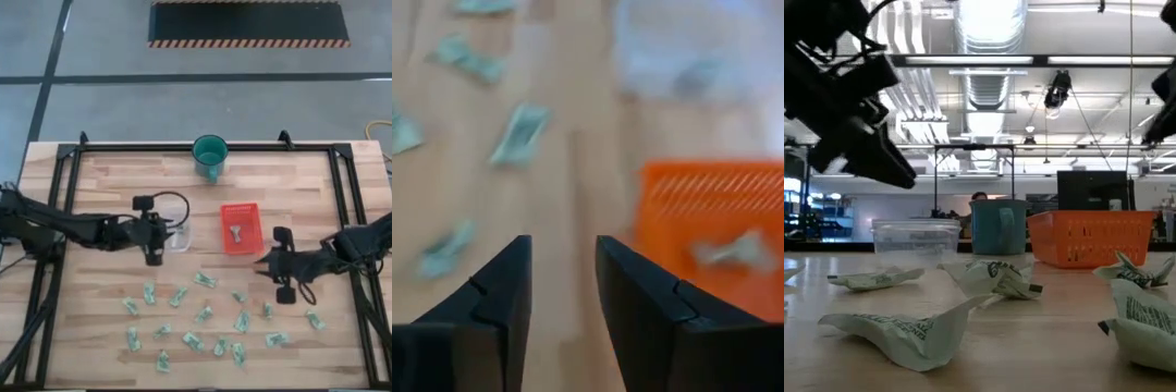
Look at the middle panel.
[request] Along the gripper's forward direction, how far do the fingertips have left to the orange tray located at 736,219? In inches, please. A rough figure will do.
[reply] about 5 inches
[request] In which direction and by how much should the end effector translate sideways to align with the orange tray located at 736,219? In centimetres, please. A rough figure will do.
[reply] right by 13 centimetres
